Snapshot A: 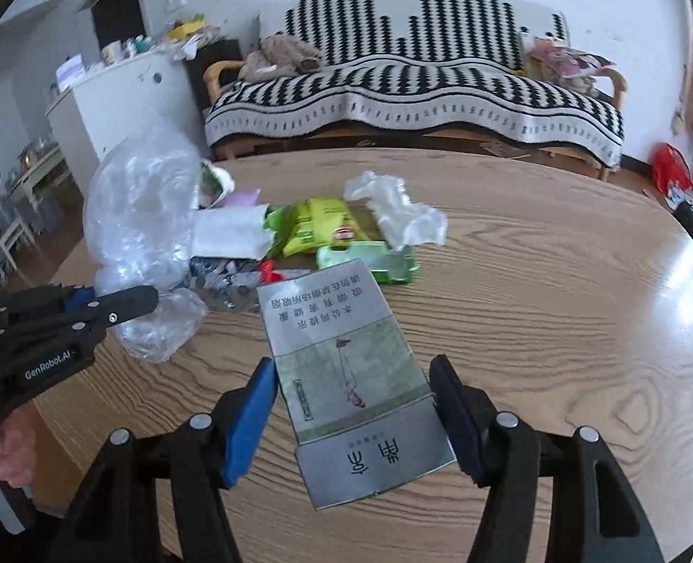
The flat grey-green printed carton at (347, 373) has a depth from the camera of 11.4 cm.
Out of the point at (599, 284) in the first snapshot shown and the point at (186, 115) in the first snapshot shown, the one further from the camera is the point at (186, 115) in the first snapshot shown.
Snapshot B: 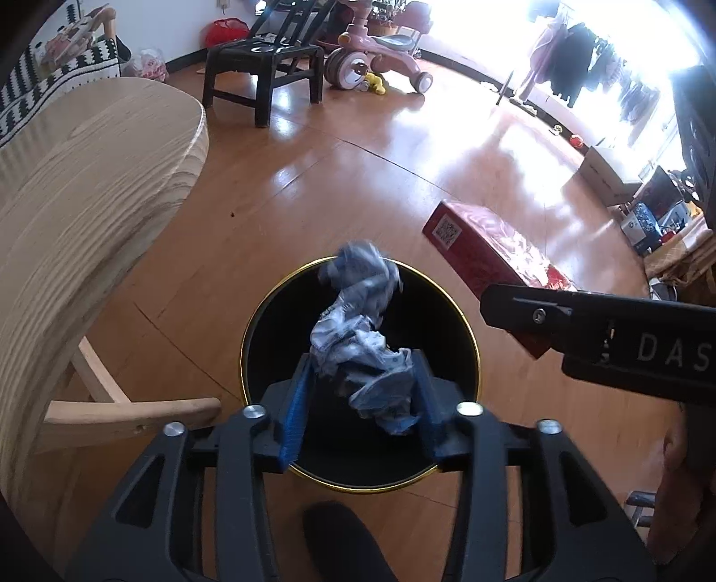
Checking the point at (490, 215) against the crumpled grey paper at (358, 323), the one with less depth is the crumpled grey paper at (358, 323).
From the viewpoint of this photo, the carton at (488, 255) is 11.9 cm away.
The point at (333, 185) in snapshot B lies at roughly 72.1 cm from the camera.
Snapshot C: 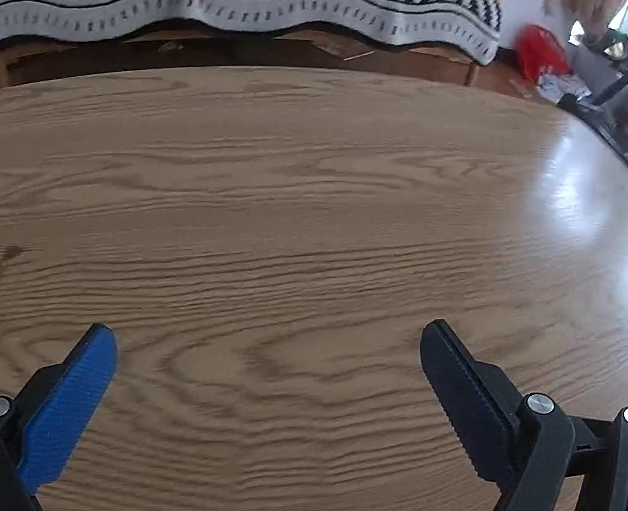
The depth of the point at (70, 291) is 22.5 cm.
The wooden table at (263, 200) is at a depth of 30.9 cm.
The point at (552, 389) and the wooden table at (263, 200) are 28.1 cm apart.
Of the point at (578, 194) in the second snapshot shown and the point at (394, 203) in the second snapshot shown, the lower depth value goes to the point at (394, 203) in the second snapshot shown.
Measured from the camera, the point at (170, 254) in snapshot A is 15.6 cm away.
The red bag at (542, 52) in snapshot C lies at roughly 182.9 cm from the camera.
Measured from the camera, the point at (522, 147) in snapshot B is 127.6 cm away.
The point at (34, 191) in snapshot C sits 26.7 cm from the camera.
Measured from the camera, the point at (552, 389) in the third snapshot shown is 24.9 cm away.
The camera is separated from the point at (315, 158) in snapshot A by 44.7 cm.
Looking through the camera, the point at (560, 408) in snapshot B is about 52.6 cm away.
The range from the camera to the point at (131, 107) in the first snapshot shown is 97.1 cm.
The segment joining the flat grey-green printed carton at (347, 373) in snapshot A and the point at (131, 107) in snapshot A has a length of 161.4 cm.
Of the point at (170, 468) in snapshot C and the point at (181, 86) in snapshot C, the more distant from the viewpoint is the point at (181, 86) in snapshot C.
